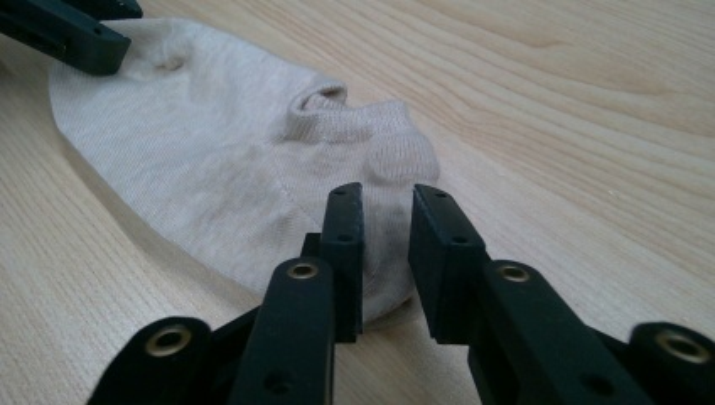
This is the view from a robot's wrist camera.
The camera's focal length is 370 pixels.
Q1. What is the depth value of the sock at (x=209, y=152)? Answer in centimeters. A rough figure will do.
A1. Close to 14 cm.

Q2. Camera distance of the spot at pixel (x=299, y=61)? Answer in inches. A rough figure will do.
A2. Its depth is about 7 in.

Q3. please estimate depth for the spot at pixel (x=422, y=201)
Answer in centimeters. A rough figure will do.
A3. 9 cm, roughly.

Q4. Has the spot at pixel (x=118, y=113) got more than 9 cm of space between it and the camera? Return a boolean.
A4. True

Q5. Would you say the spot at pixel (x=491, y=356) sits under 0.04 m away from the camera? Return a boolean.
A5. False

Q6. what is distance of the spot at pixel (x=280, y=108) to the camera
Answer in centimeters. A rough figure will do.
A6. 15 cm.

